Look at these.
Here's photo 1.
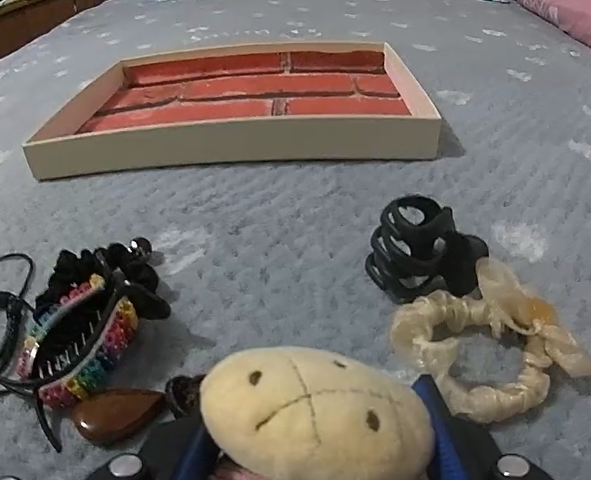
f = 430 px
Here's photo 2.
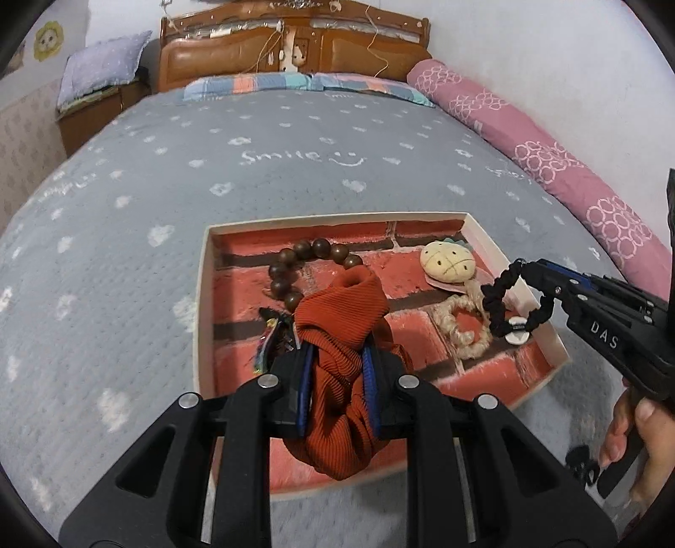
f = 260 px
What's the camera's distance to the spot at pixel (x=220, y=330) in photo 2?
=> Somewhere near 20.1 centimeters.
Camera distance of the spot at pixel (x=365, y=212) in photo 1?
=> About 25.5 centimeters from the camera.
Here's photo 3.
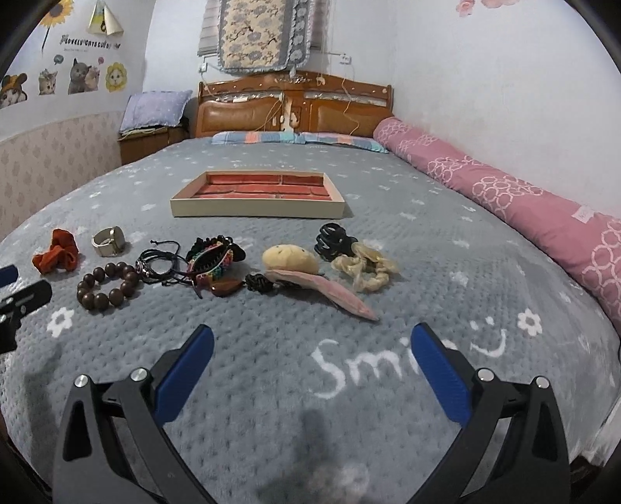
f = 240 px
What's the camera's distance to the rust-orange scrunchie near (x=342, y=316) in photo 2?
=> About 9.8 centimeters.
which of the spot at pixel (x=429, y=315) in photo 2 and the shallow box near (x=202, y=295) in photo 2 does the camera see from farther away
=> Looks like the spot at pixel (x=429, y=315) in photo 2.
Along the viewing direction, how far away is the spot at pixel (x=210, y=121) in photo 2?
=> The camera is 61.0 centimeters from the spot at pixel (x=210, y=121) in photo 2.
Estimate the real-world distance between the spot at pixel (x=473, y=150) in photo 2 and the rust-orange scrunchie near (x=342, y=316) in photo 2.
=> Roughly 81.7 centimeters.
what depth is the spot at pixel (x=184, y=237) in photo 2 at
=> Around 27.4 centimeters.
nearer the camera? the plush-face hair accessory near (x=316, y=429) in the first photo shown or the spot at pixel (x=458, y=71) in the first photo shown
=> Should be the plush-face hair accessory near (x=316, y=429) in the first photo shown.
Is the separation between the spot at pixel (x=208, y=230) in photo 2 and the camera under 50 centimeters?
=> yes
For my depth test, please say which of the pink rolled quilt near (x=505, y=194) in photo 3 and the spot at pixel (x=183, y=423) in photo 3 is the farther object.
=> The pink rolled quilt near (x=505, y=194) in photo 3, I'd say.
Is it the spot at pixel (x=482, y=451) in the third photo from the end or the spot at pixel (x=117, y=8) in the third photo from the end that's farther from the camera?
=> Looks like the spot at pixel (x=117, y=8) in the third photo from the end.
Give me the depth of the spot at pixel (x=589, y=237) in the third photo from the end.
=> I'd say 22.3 centimeters.
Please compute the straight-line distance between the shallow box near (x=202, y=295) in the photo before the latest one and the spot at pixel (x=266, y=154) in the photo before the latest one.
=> approx 35.4 centimeters
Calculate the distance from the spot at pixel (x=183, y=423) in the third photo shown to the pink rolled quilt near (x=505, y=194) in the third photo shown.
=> That's roughly 86.8 centimeters.
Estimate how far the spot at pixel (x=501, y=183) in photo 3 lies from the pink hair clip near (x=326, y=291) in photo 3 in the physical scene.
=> Best guess: 76.7 centimeters.
